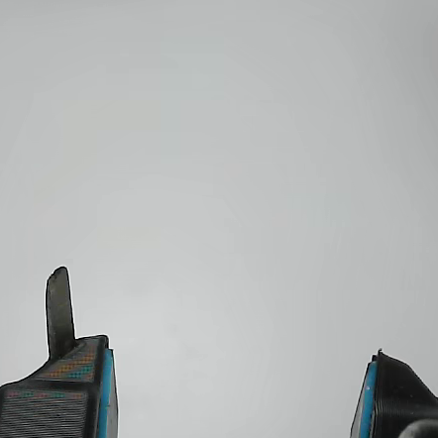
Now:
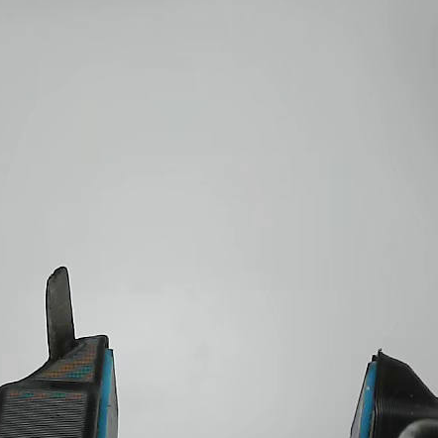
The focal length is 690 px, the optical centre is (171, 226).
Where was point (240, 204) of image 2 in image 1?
[229, 206]
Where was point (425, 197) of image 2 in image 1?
[416, 199]
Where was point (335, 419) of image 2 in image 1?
[325, 422]
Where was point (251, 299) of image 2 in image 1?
[240, 302]
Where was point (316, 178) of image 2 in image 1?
[306, 180]
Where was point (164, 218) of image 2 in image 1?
[152, 221]
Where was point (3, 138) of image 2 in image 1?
out of view
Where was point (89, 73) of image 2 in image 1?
[78, 76]
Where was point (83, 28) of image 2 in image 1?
[72, 31]
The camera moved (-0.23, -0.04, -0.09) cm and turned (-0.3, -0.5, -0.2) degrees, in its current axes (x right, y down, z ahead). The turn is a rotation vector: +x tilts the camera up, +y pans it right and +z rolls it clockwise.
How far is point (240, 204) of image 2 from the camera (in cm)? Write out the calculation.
In image 1: (229, 206)
Lens distortion: small
With the camera's turn undone = (229, 206) rotated by (0.3, 0.5, 0.2) degrees = (235, 203)
Parallax in x = 235 − 240 = -5 px, too small to triangulate
Depth ≈ 31.0 cm
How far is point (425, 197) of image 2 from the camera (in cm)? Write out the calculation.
In image 1: (416, 199)
Lens distortion: too large to triangulate
Depth ≈ 31.5 cm
